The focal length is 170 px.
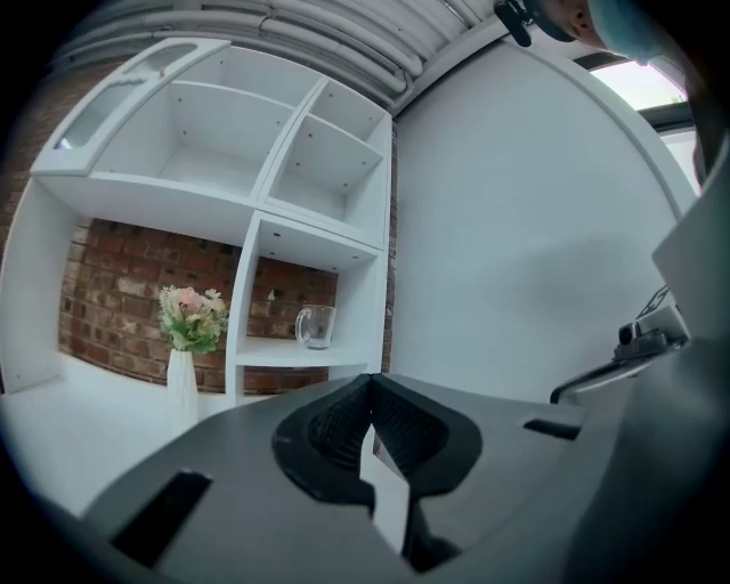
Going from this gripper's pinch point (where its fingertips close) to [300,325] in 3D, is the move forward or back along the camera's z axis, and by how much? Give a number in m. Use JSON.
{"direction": "forward", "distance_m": 0.240}

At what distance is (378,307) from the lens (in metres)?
0.39

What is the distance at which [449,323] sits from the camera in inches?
23.18

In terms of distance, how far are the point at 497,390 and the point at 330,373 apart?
1.745 feet

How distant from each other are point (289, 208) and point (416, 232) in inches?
25.28

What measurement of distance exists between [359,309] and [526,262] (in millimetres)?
512

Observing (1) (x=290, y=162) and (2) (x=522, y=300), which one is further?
(1) (x=290, y=162)

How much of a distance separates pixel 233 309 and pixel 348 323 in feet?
0.97

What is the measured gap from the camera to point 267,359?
9.95 inches

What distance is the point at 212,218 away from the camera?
276 millimetres

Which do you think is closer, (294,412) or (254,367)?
(294,412)

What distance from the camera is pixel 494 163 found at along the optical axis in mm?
493

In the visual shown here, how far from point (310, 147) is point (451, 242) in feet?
1.98

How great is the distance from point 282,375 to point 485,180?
1.04 metres

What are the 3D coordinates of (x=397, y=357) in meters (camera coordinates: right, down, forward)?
(0.141, 0.308, 0.753)

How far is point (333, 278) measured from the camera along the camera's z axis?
664 millimetres

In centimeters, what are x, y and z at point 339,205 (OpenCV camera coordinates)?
(-10.7, -33.2, 63.0)

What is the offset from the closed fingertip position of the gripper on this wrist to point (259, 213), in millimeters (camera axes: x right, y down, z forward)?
(-196, -188, 149)

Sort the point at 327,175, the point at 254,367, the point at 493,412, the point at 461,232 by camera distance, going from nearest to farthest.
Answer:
the point at 493,412 → the point at 254,367 → the point at 327,175 → the point at 461,232

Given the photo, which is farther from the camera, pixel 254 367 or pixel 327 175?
pixel 327 175

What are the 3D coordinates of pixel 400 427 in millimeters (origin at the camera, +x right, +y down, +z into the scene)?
(18, 70, 74)

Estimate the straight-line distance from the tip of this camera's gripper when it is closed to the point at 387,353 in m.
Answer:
0.72

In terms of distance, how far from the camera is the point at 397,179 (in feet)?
3.18

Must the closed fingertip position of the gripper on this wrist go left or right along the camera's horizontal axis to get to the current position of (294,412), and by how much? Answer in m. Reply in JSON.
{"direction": "left", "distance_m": 0.036}

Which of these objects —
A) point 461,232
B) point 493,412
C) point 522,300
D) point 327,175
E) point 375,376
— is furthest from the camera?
point 461,232

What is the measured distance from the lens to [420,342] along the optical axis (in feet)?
2.22

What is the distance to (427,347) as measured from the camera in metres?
0.65
